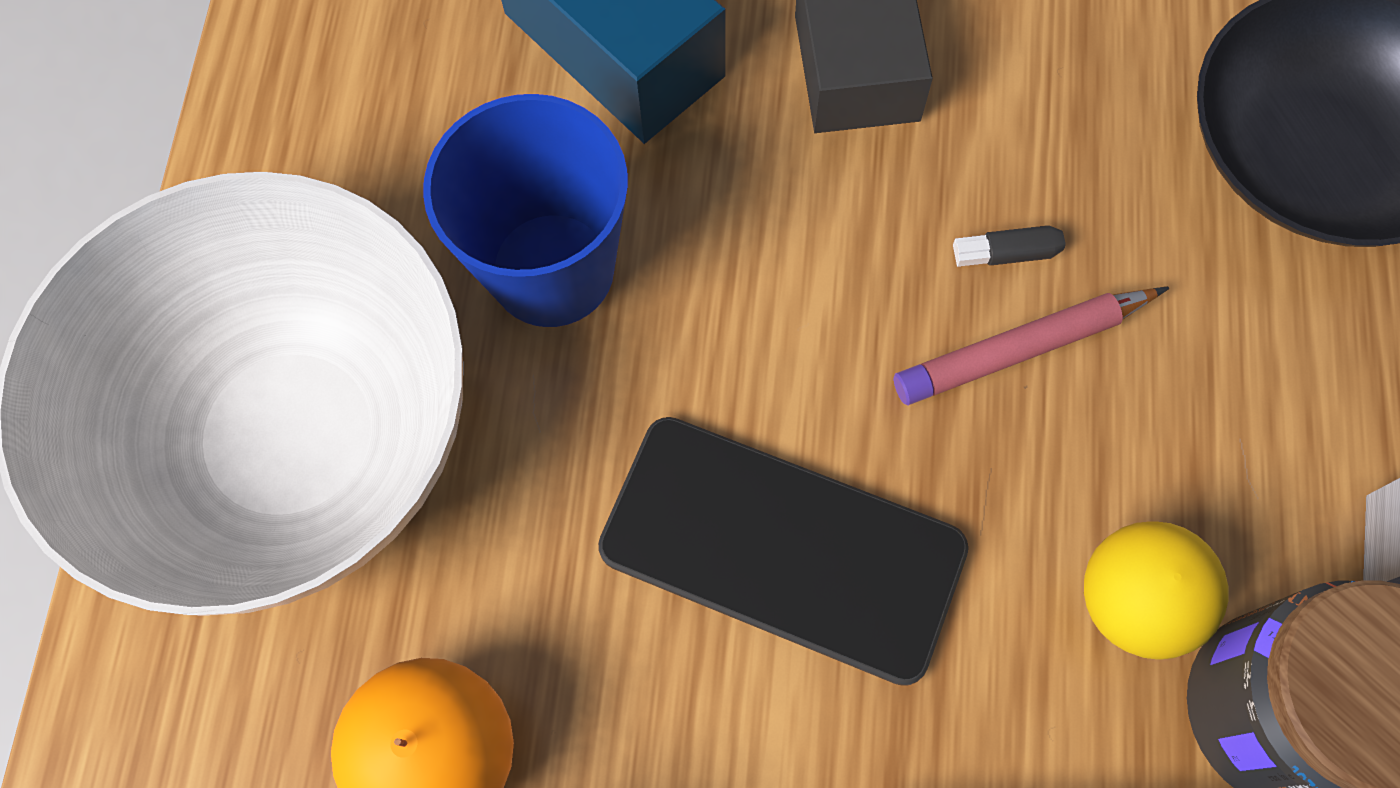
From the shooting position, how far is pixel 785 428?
1.927 feet

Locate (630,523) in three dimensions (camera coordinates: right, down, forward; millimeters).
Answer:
(-31, 57, 566)

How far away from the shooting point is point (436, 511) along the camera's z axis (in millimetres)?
578

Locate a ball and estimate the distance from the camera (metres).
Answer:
(1156,590), 0.505 metres

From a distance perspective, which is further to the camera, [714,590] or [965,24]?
[965,24]

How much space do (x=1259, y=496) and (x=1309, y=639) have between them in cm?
12.6

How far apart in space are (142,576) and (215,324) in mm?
127

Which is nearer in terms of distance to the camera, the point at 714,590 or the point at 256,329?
the point at 714,590

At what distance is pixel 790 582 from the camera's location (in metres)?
0.556

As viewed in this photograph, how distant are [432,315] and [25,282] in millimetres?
1037

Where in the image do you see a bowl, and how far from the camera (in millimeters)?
(230,395), 593 millimeters

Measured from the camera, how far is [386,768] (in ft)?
1.573

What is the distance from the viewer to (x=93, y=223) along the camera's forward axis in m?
1.411

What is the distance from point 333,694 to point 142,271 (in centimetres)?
20.5

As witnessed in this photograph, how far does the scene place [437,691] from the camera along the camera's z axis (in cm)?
49.3

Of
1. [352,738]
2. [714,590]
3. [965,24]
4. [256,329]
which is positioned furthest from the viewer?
[965,24]

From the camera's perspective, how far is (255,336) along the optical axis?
59.9 centimetres

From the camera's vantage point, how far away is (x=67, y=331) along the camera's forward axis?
551 millimetres

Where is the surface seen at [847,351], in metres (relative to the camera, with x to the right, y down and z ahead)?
(0.069, -0.020, 0.599)
